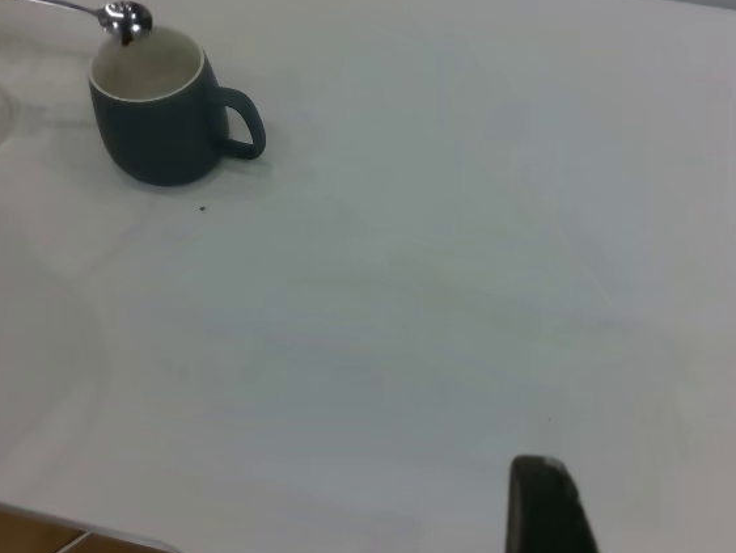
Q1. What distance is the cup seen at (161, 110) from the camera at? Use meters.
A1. The depth is 0.537 m.

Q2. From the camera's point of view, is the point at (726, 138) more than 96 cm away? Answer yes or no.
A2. no

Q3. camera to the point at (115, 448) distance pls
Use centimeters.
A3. Close to 48.8 cm.

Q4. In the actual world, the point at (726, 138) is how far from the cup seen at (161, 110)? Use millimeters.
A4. Approximately 413 mm.

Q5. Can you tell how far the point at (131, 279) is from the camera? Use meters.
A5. Looks like 0.556 m.

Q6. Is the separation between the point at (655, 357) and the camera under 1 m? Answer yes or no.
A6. yes

